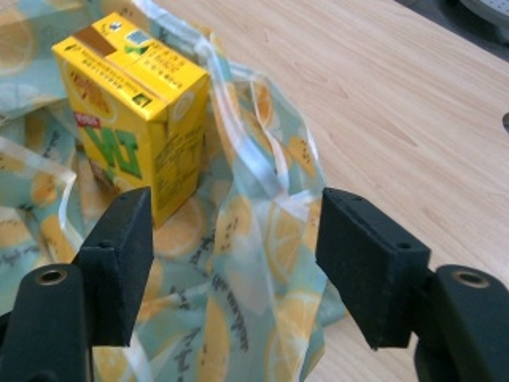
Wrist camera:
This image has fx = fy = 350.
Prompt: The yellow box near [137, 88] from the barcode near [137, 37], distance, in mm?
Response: 32 millimeters

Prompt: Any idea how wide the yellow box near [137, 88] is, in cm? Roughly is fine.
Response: 10 centimeters

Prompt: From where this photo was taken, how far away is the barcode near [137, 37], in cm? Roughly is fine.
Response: 16 centimeters

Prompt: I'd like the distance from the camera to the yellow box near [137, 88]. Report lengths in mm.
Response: 145 millimeters

